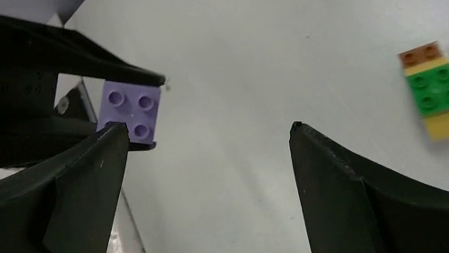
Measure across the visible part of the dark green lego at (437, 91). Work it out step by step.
True size ≈ 3.2 cm
Opposite edges: (430, 69), (444, 112)
Apparent size = √((444 − 430)² + (112 − 69)²) = 45 px
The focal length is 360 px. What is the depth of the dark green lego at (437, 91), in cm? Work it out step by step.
Depth = focal length × true size ÷ apparent size = 360 × 3.2 ÷ 45 = 25.6 cm
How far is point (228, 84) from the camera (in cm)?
43.8
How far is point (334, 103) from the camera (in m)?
0.36
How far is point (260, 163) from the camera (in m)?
0.39
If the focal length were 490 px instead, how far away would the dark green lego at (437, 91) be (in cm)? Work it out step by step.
Depth = focal length × true size ÷ apparent size = 490 × 3.2 ÷ 45 = 34.8 cm
